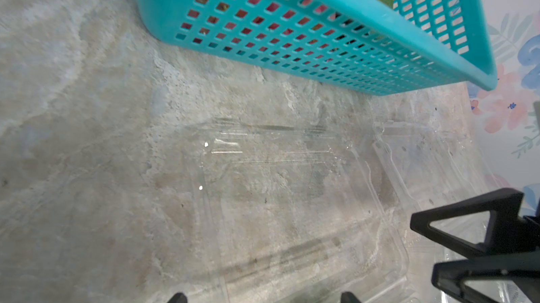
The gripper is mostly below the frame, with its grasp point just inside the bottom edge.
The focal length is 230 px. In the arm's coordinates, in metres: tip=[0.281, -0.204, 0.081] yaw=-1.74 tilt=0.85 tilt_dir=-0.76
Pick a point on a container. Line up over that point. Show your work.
Container: at (300, 239)
Going straight down, the gripper lands at: (210, 272)
Error right in the image ≈ 0.079 m
Error up in the image ≈ 0.017 m
Image right, in the arm's axes = (cos(yaw), sin(yaw)) = (cos(-1.74), sin(-1.74)) = (-0.168, -0.986)
Image up, in the arm's axes = (-sin(yaw), cos(yaw)) = (0.986, -0.168)
Move = error right * image right + error up * image up = 0.079 * (-0.168, -0.986) + 0.017 * (0.986, -0.168) = (0.003, -0.081) m
Target = tip + move = (0.281, -0.204) + (0.003, -0.081) = (0.284, -0.285) m
Distance to move = sqrt(0.003^2 + (-0.081)^2) = 0.081 m
Lined up already (within 0.02 m)? 0.081 >= 0.02, so no
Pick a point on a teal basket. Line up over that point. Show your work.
Teal basket: at (293, 21)
Going straight down, the gripper lands at: (210, 272)
Error right in the image ≈ 0.014 m
Error up in the image ≈ 0.131 m
Image right, in the arm's axes = (cos(yaw), sin(yaw)) = (cos(-1.74), sin(-1.74)) = (-0.168, -0.986)
Image up, in the arm's axes = (-sin(yaw), cos(yaw)) = (0.986, -0.168)
Move = error right * image right + error up * image up = 0.014 * (-0.168, -0.986) + 0.131 * (0.986, -0.168) = (0.127, -0.036) m
Target = tip + move = (0.281, -0.204) + (0.127, -0.036) = (0.408, -0.240) m
Distance to move = sqrt(0.127^2 + (-0.036)^2) = 0.132 m
Lined up already (within 0.02 m)? 0.132 >= 0.02, so no
